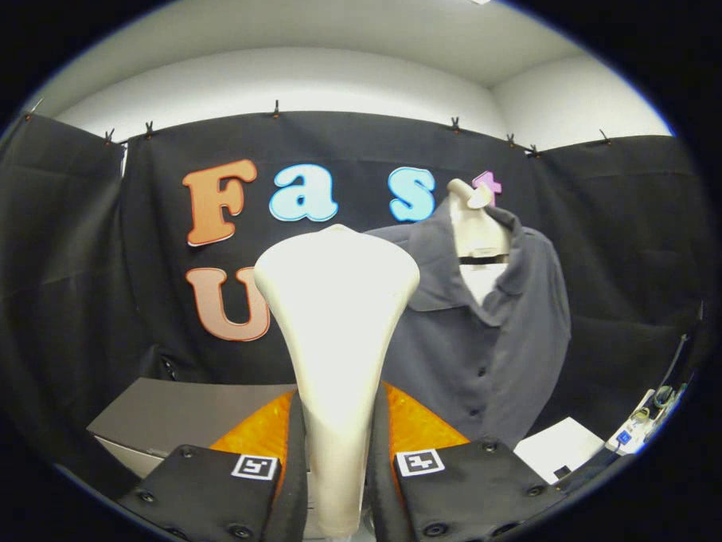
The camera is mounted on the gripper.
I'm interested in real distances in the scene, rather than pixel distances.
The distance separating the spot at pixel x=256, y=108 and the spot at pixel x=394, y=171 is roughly 69.6 centimetres.
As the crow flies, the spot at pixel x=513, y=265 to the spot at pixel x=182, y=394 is 76.7 centimetres.
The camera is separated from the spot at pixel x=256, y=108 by 82.8 centimetres.
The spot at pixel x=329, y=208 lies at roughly 92.7 centimetres from the camera.
